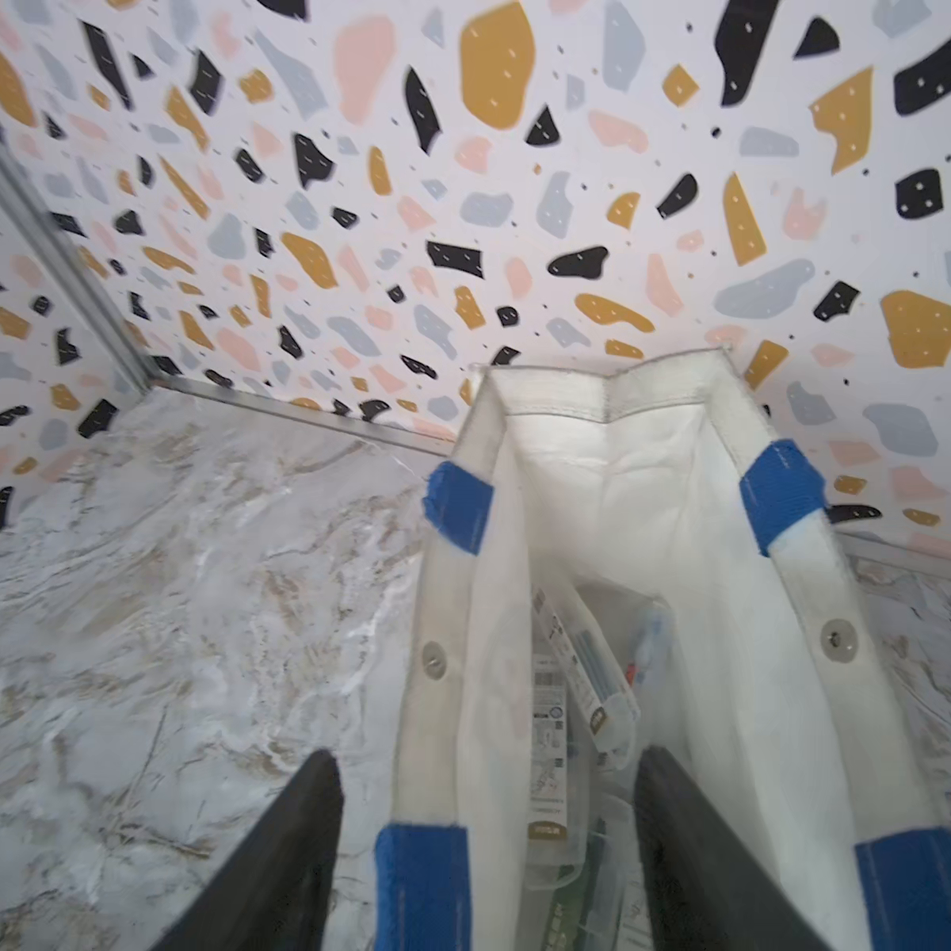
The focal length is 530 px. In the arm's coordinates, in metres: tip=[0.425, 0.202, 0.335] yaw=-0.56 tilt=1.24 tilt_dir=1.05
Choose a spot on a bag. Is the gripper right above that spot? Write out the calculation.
Bag: at (635, 477)
Going straight down, the gripper lands: below the image
Gap right in the image ~ 0.073 m
Gap up in the image ~ 0.202 m
Image right, in the arm's axes = (cos(yaw), sin(yaw)) = (cos(-0.56), sin(-0.56)) = (0.847, -0.531)
Image up, in the arm's axes = (-sin(yaw), cos(yaw)) = (0.531, 0.847)
Move = gap right * image right + gap up * image up = 0.073 * (0.847, -0.531) + 0.202 * (0.531, 0.847) = (0.169, 0.132) m
Goal = tip + move = (0.425, 0.202) + (0.169, 0.132) = (0.594, 0.334) m
Length of the move = sqrt(0.169**2 + 0.132**2) = 0.214 m
Lined up (within 0.02 m)? 0.214 >= 0.02, so no
